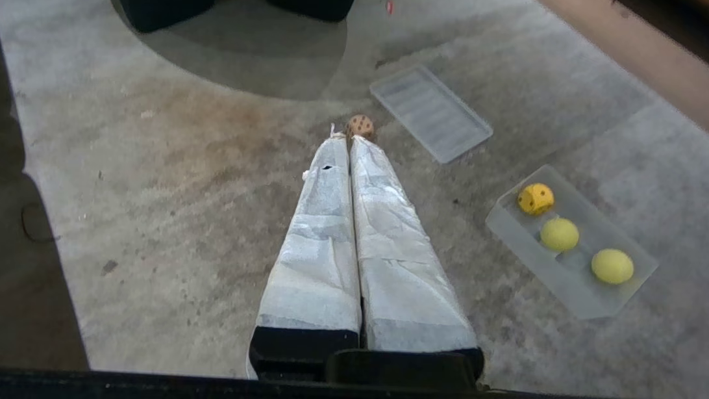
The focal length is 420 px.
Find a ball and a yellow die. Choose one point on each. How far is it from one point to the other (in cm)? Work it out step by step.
Ball: at (611, 264), depth ≈ 79.9 cm
Yellow die: at (536, 199), depth ≈ 86.5 cm
Offset across the image ≈ 16.1 cm
Depth offset = 86.5 − 79.9 = 6.6 cm
Distance = √(offset across the image² + depth offset²) = √(16.1² + 6.6²) = 17.4 cm
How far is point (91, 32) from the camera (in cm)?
104.3
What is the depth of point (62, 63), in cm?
97.0
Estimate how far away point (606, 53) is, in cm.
131.6
